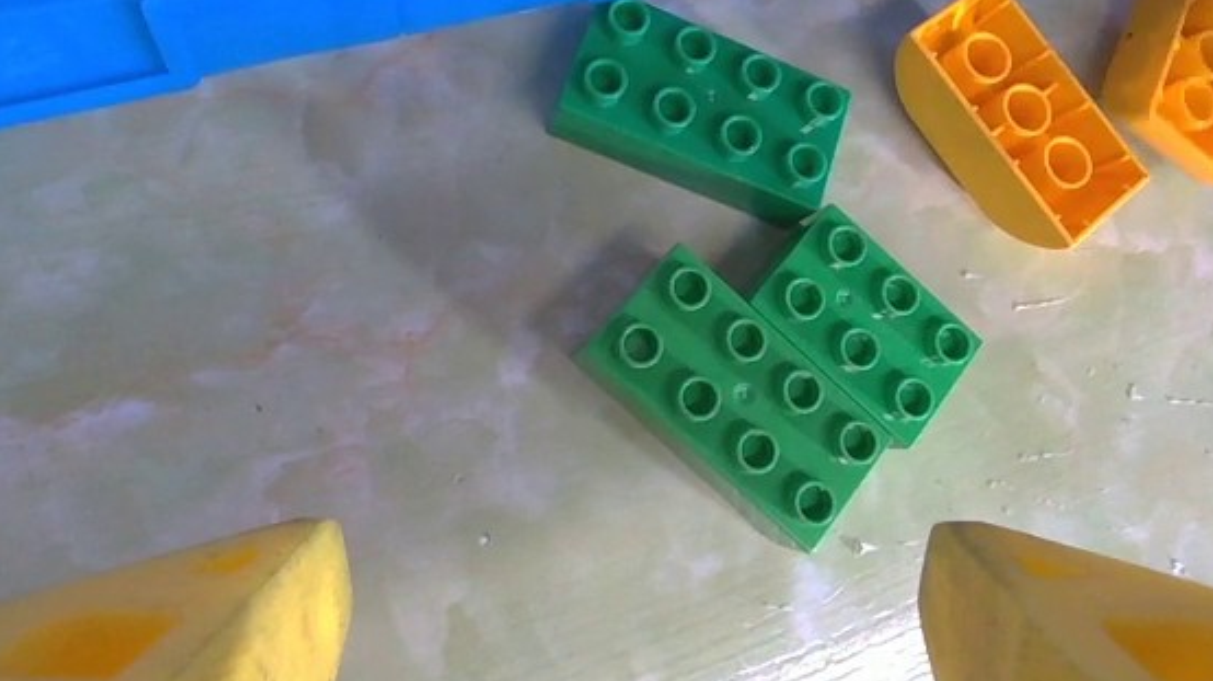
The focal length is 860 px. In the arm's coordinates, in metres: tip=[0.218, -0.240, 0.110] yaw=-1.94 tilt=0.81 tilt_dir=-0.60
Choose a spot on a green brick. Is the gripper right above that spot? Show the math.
Green brick: at (671, 99)
Spot straight below the gripper: (530, 494)
Error right in the image: about 0.024 m
Error up in the image: about 0.084 m
Image right, in the arm's axes = (cos(yaw), sin(yaw)) = (cos(-1.94), sin(-1.94)) = (-0.361, -0.933)
Image up, in the arm's axes = (-sin(yaw), cos(yaw)) = (0.933, -0.361)
Move = error right * image right + error up * image up = 0.024 * (-0.361, -0.933) + 0.084 * (0.933, -0.361) = (0.070, -0.053) m
New position = tip + move = (0.218, -0.240) + (0.070, -0.053) = (0.288, -0.293) m
Distance to move = sqrt(0.070^2 + (-0.053)^2) = 0.088 m
Lined up (within 0.02 m)? 0.088 >= 0.02, so no
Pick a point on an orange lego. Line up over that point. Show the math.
Orange lego: at (990, 95)
Spot straight below the gripper: (530, 494)
Error right in the image: about 0.108 m
Error up in the image: about 0.097 m
Image right, in the arm's axes = (cos(yaw), sin(yaw)) = (cos(-1.94), sin(-1.94)) = (-0.361, -0.933)
Image up, in the arm's axes = (-sin(yaw), cos(yaw)) = (0.933, -0.361)
Move = error right * image right + error up * image up = 0.108 * (-0.361, -0.933) + 0.097 * (0.933, -0.361) = (0.052, -0.136) m
New position = tip + move = (0.218, -0.240) + (0.052, -0.136) = (0.270, -0.376) m
Distance to move = sqrt(0.052^2 + (-0.136)^2) = 0.146 m
Already lined up (within 0.02 m)? 0.146 >= 0.02, so no
